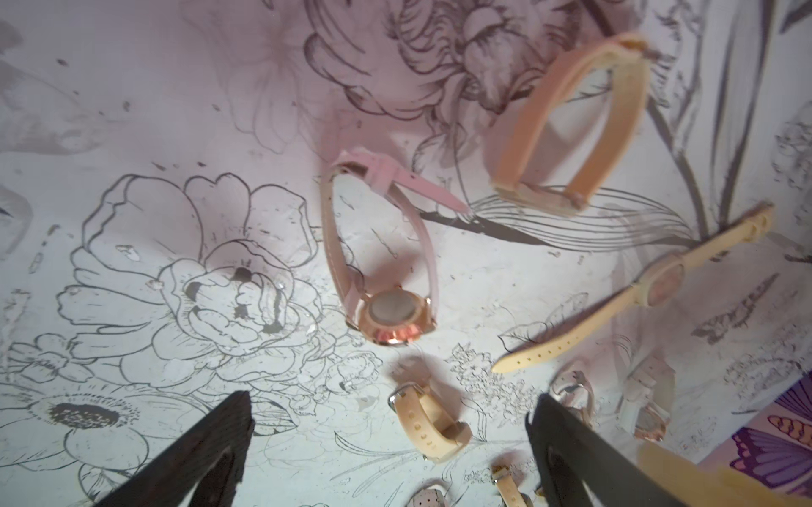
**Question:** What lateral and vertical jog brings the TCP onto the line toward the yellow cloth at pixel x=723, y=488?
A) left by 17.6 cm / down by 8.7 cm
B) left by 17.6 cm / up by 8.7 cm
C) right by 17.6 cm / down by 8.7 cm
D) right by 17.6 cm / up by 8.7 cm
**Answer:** C

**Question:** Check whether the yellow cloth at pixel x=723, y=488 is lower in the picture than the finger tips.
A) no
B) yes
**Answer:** B

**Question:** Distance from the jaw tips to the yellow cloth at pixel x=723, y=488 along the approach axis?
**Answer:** 1.9 cm

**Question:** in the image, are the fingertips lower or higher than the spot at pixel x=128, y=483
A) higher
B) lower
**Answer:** A

